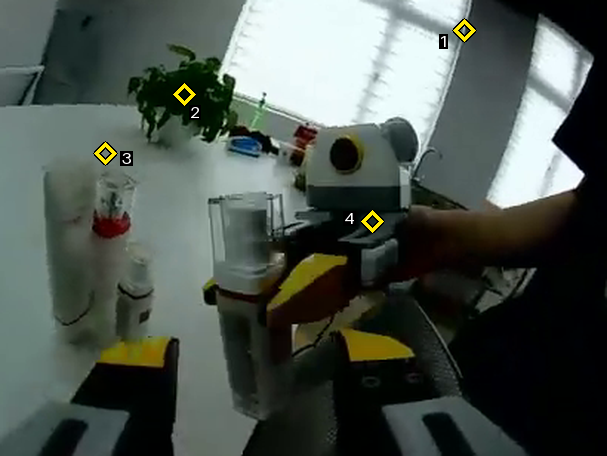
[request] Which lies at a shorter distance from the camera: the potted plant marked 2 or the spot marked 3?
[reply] spot marked 3
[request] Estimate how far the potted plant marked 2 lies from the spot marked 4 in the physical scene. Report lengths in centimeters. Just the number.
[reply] 85.5
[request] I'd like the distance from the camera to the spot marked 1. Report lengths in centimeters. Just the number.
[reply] 189.8
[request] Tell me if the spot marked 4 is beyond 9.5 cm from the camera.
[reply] yes
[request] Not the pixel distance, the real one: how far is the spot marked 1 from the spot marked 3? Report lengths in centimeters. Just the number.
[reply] 259.5
